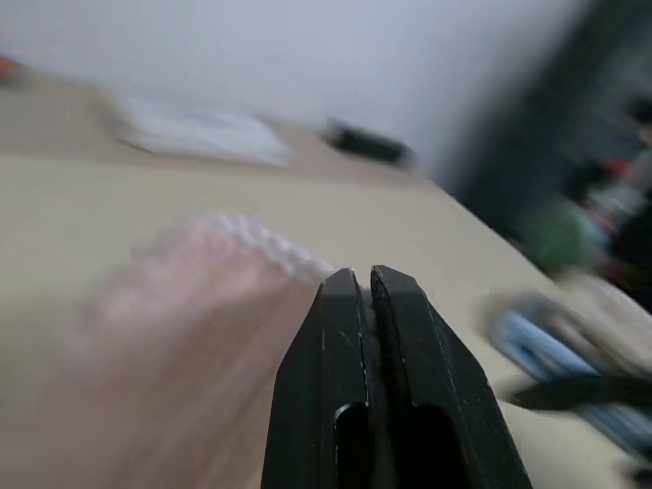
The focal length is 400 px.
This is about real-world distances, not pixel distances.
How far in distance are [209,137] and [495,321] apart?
0.39 metres

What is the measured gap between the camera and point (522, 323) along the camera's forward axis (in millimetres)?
420

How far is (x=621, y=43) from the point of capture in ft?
2.94

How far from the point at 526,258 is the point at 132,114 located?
0.64 m

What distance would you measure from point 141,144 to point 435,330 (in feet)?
1.44

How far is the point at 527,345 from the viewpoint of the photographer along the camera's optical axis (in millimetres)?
416

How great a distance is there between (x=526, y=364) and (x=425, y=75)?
2.118 ft

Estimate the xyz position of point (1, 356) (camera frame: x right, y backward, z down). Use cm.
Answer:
(-16.2, -19.8, 5.5)

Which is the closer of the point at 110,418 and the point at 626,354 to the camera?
the point at 110,418

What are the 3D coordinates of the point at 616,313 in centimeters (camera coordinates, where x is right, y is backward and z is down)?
(33.2, -45.4, 7.7)

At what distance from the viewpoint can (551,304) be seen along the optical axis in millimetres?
426

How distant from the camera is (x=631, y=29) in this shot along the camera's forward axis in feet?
2.89

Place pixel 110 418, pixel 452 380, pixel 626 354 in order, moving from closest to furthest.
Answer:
pixel 452 380 → pixel 110 418 → pixel 626 354

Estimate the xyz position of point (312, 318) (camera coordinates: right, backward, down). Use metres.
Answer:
(-0.003, -0.073, 0.013)

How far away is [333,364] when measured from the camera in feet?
0.20

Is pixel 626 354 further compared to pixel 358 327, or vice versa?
pixel 626 354

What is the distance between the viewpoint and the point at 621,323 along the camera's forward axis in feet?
1.45

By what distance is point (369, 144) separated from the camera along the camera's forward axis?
748 millimetres

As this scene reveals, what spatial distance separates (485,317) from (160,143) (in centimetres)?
40.9

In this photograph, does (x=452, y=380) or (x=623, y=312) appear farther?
(x=623, y=312)

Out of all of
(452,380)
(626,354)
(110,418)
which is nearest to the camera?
(452,380)

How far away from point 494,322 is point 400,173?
39.8cm

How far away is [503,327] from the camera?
42.4cm
